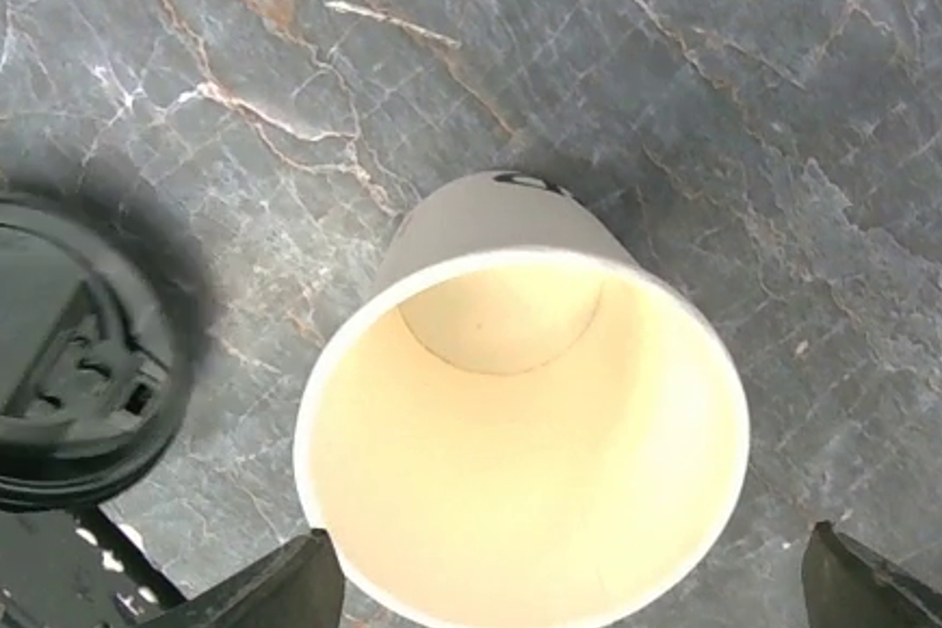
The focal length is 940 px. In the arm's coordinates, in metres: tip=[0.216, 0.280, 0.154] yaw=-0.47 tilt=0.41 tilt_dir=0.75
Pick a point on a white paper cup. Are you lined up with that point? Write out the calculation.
White paper cup: pixel (525, 445)
Where the gripper would land: (503, 272)
Gap right in the picture ≈ 0.002 m
Gap up in the picture ≈ -0.036 m
Picture right, in the arm's axes = (cos(yaw), sin(yaw)) = (cos(-0.47), sin(-0.47)) = (0.892, -0.453)
Picture up, in the arm's axes = (-sin(yaw), cos(yaw)) = (0.453, 0.892)
Move = gap right × picture right + gap up × picture up = 0.002 × (0.892, -0.453) + (-0.036) × (0.453, 0.892) = (-0.015, -0.033) m
Goal = tip + move = (0.216, 0.280) + (-0.015, -0.033) = (0.201, 0.247) m
Distance to move = √((-0.015)² + (-0.033)²) = 0.036 m
Lined up (within 0.02 m)? 0.036 ≥ 0.02, so no
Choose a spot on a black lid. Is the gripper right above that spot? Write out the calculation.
Black lid: pixel (1, 347)
Where the gripper would land: (503, 272)
Gap right in the picture ≈ -0.143 m
Gap up in the picture ≈ -0.017 m
Picture right, in the arm's axes = (cos(yaw), sin(yaw)) = (cos(-0.47), sin(-0.47)) = (0.892, -0.453)
Picture up, in the arm's axes = (-sin(yaw), cos(yaw)) = (0.453, 0.892)
Move = gap right × picture right + gap up × picture up = -0.143 × (0.892, -0.453) + (-0.017) × (0.453, 0.892) = (-0.135, 0.050) m
Goal = tip + move = (0.216, 0.280) + (-0.135, 0.050) = (0.081, 0.330) m
Distance to move = √((-0.135)² + 0.050²) = 0.144 m
Lined up (within 0.02 m)? 0.144 ≥ 0.02, so no
